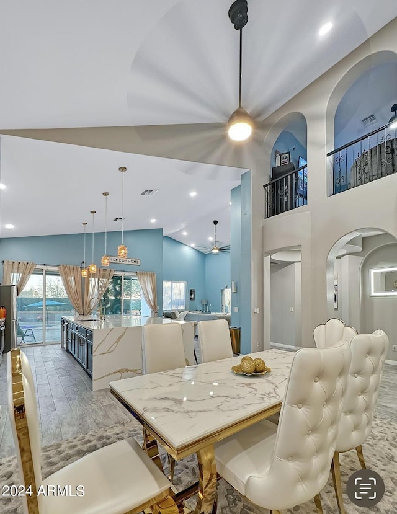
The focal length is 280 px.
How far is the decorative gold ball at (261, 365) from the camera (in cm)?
201.4
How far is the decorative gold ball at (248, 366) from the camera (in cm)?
198.4
